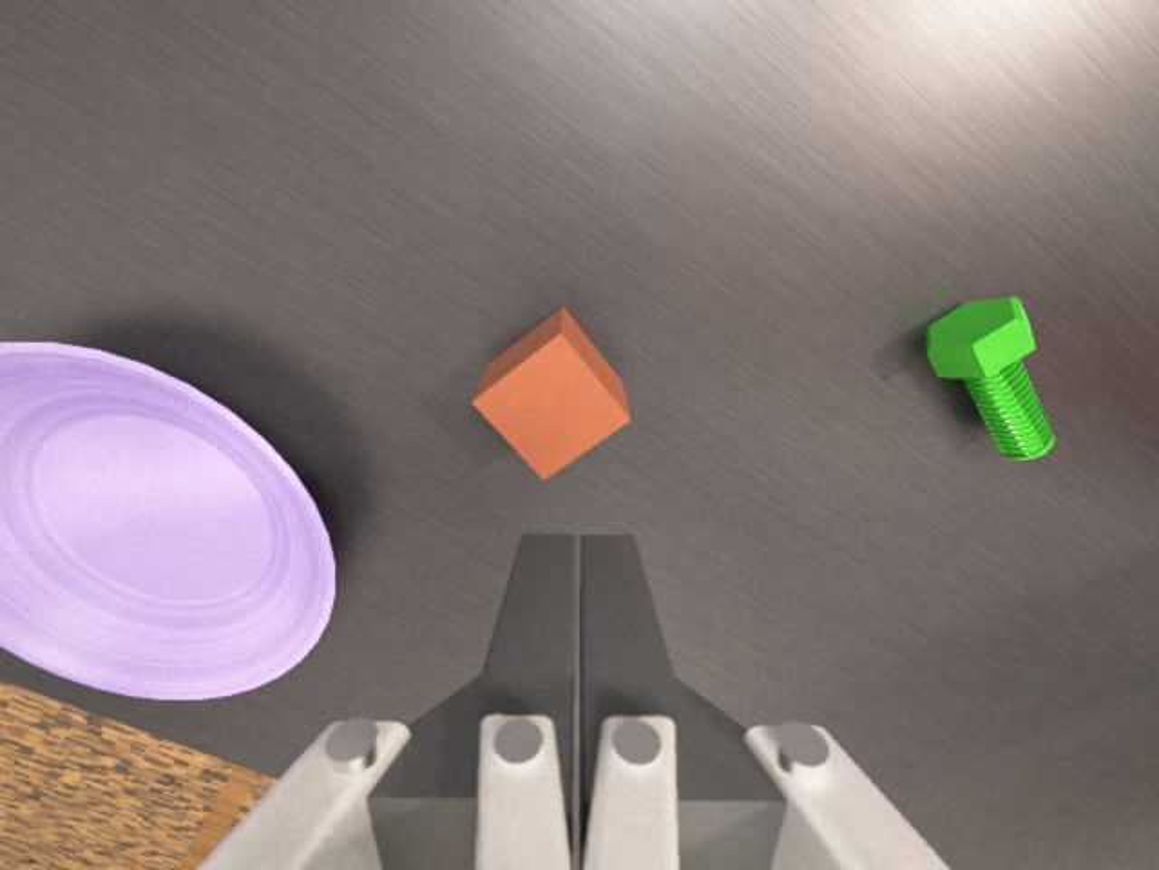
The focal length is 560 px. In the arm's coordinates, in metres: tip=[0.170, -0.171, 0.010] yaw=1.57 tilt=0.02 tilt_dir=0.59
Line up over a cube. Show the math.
Cube: pixel (553, 396)
Where the gripper would land: (576, 400)
Error right in the picture ~ -0.007 m
Error up in the picture ~ 0.001 m
Picture right, in the arm's axes = (cos(yaw), sin(yaw)) = (cos(1.57), sin(1.57)) = (0.001, 1.000)
Picture up, in the arm's axes = (-sin(yaw), cos(yaw)) = (-1.000, 0.001)
Move = error right * picture right + error up * picture up = -0.007 * (0.001, 1.000) + 0.001 * (-1.000, 0.001) = (-0.001, -0.007) m
Target = tip + move = (0.170, -0.171) + (-0.001, -0.007) = (0.169, -0.178) m
Length of the move = sqrt((-0.001)**2 + (-0.007)**2) = 0.007 m
Lined up already (within 0.02 m)? 0.007 < 0.02, so yes
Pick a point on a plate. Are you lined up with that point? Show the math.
Plate: pixel (149, 531)
Where the gripper would land: (576, 400)
Error right in the picture ~ -0.161 m
Error up in the picture ~ -0.065 m
Picture right, in the arm's axes = (cos(yaw), sin(yaw)) = (cos(1.57), sin(1.57)) = (0.001, 1.000)
Picture up, in the arm's axes = (-sin(yaw), cos(yaw)) = (-1.000, 0.001)
Move = error right * picture right + error up * picture up = -0.161 * (0.001, 1.000) + (-0.065) * (-1.000, 0.001) = (0.065, -0.161) m
Target = tip + move = (0.170, -0.171) + (0.065, -0.161) = (0.235, -0.332) m
Length of the move = sqrt(0.065**2 + (-0.161)**2) = 0.174 m
Lined up (within 0.02 m)? 0.174 >= 0.02, so no
